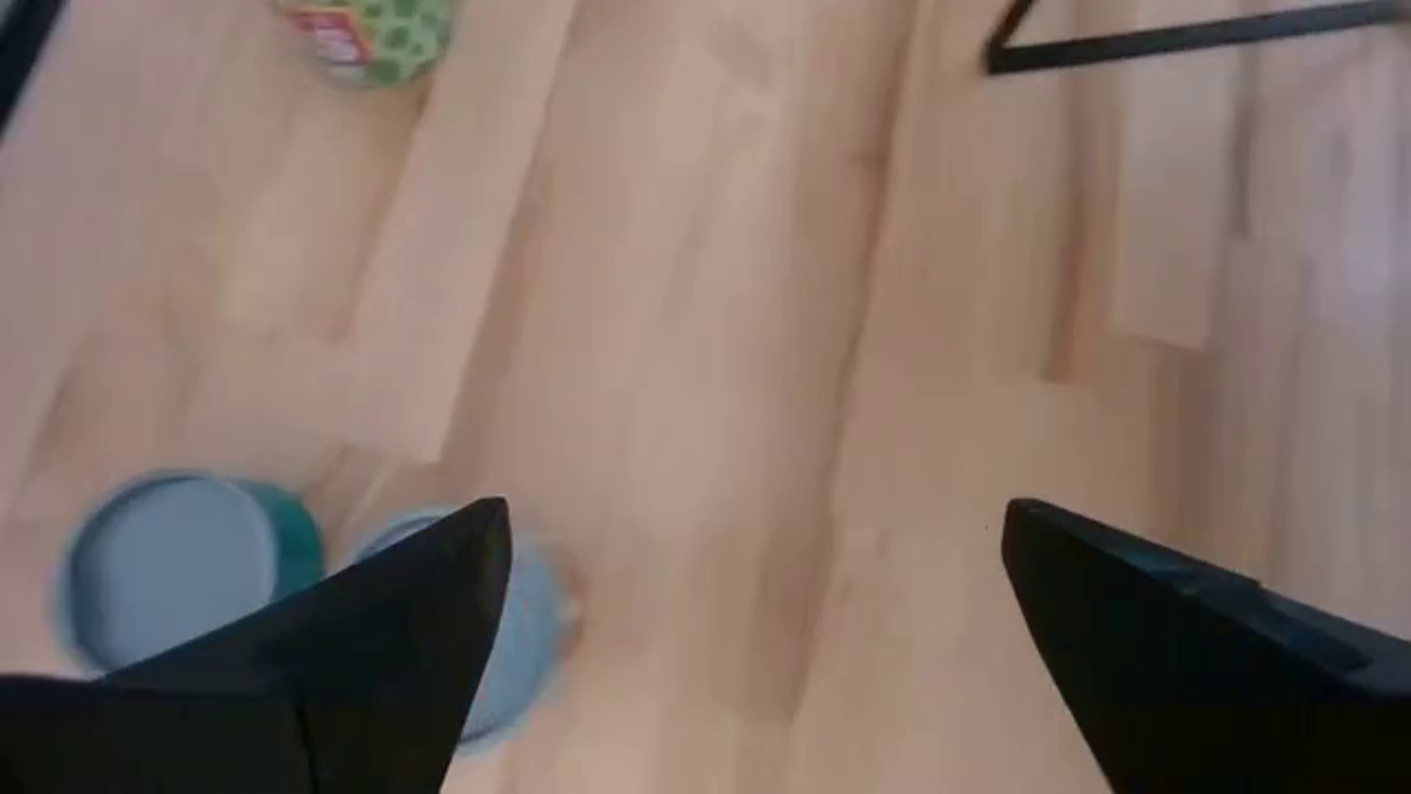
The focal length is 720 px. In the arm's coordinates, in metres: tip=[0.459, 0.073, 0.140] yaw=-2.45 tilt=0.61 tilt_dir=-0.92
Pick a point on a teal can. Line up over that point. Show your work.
Teal can: at (192, 548)
Going straight down, the gripper lands at: (717, 558)
Offset right in the picture: about -0.161 m
Offset up in the picture: about 0.000 m
Picture right, in the arm's axes = (cos(yaw), sin(yaw)) = (cos(-2.45), sin(-2.45)) = (-0.770, -0.638)
Picture up, in the arm's axes = (-sin(yaw), cos(yaw)) = (0.638, -0.770)
Move = offset right * picture right + offset up * picture up = -0.161 * (-0.770, -0.638) + 0.000 * (0.638, -0.770) = (0.124, 0.103) m
Goal = tip + move = (0.459, 0.073) + (0.124, 0.103) = (0.583, 0.176) m
Length of the move = sqrt(0.124^2 + 0.103^2) = 0.161 m
Lined up before the move (within 0.02 m)? 0.161 >= 0.02, so no
